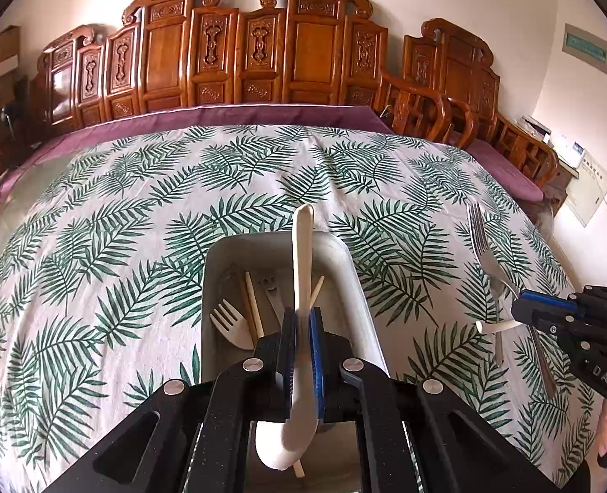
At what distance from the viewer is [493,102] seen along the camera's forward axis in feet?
3.419

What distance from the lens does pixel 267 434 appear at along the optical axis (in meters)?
0.098

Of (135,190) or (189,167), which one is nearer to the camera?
(135,190)

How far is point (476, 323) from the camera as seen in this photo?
0.752 ft

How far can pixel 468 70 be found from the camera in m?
0.949

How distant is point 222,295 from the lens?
0.212 meters

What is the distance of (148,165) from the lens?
391 mm

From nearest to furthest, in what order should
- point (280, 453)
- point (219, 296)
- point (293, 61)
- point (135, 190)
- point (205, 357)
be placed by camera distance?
point (280, 453), point (205, 357), point (219, 296), point (135, 190), point (293, 61)

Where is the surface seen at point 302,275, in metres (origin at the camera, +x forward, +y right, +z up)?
(0.124, 0.000, -0.014)

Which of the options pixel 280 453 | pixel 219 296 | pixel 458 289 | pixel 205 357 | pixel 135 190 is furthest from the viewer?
pixel 135 190

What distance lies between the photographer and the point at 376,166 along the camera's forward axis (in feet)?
1.461

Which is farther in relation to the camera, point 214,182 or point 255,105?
point 255,105

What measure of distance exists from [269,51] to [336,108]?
16.00 inches

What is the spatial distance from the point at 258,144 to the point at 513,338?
1.701ft

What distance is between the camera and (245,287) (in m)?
0.239

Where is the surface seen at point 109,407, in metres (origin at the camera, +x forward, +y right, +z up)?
(0.139, -0.168, -0.138)

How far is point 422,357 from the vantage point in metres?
0.208

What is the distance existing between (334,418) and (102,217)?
1.288 ft

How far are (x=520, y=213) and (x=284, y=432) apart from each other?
2.074 ft

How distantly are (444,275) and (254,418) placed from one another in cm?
29.1

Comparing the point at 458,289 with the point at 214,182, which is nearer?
the point at 458,289

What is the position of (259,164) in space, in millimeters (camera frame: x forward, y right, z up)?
(399, -71, 134)

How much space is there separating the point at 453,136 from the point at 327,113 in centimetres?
50.3
